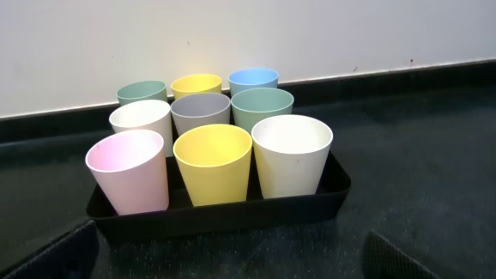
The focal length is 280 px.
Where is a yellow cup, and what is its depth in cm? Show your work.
Pixel: (213, 147)
Endpoints: (210, 124), (219, 203)
Apparent size = sqrt((219 - 210)**2 + (203 - 124)**2) = 80 px
Physical size ~ 8.2 cm
Depth = focal length * physical size / apparent size = 280 * 8.2 / 80 = 28.7 cm
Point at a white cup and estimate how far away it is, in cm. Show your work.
Pixel: (291, 136)
Endpoints: (290, 115), (298, 195)
Apparent size = sqrt((298 - 290)**2 + (195 - 115)**2) = 80 px
Physical size ~ 8.3 cm
Depth = focal length * physical size / apparent size = 280 * 8.3 / 80 = 29.1 cm
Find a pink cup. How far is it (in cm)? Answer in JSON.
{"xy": [124, 158], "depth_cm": 30.3}
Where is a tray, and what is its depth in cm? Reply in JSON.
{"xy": [184, 220], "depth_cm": 27.3}
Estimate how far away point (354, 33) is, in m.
0.45
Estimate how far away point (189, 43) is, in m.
0.43
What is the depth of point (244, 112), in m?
0.32
